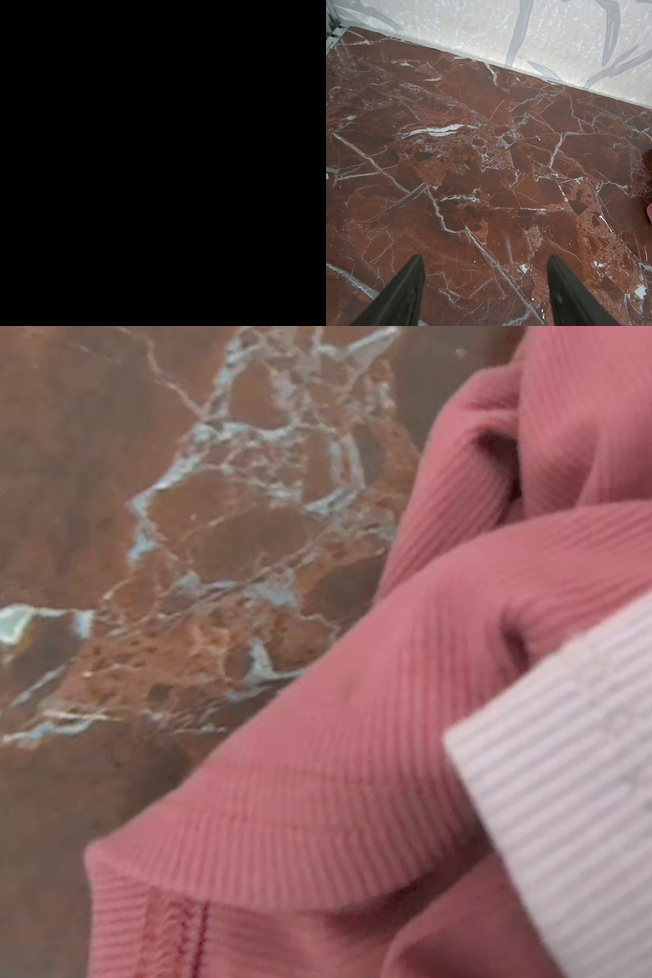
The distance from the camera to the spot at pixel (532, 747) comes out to 0.07 m.
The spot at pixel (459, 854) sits 0.10 m from the camera.
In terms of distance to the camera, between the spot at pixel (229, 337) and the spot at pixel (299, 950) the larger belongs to the spot at pixel (229, 337).
